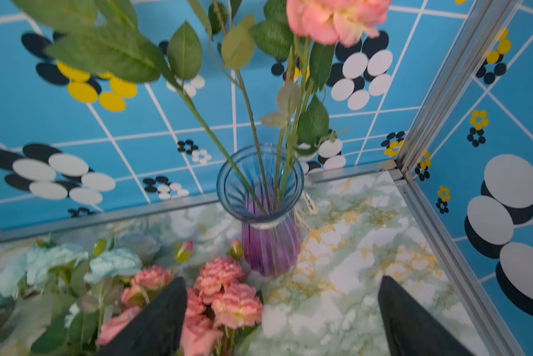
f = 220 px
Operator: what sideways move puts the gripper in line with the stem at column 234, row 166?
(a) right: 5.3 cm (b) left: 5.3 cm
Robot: b
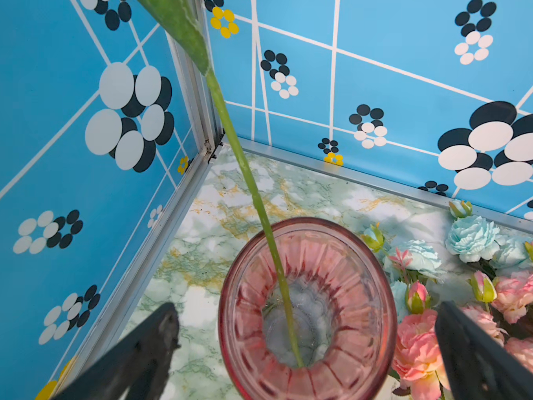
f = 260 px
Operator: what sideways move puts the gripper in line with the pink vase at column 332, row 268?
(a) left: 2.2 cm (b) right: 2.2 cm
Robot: b
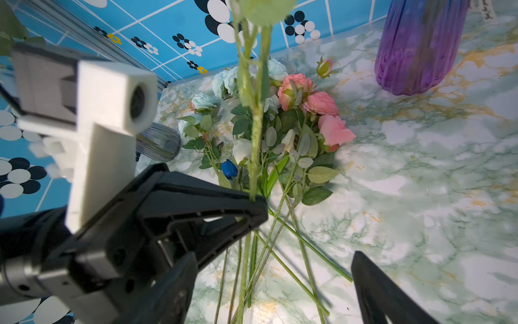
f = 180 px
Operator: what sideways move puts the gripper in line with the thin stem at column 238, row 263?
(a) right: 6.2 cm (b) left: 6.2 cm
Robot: b
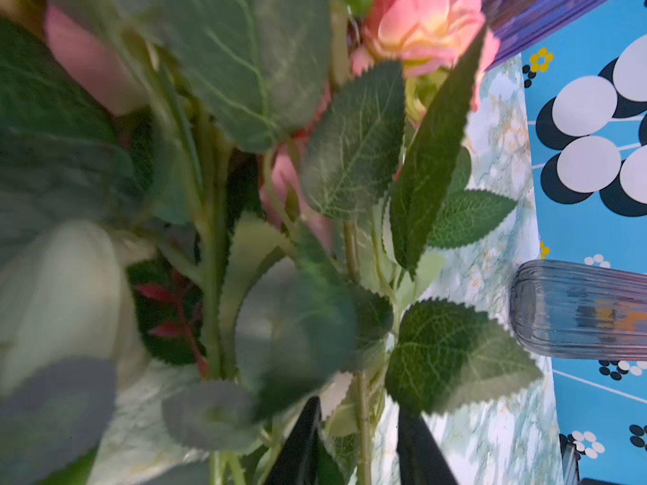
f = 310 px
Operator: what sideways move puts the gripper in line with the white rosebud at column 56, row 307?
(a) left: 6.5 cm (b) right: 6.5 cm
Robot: a
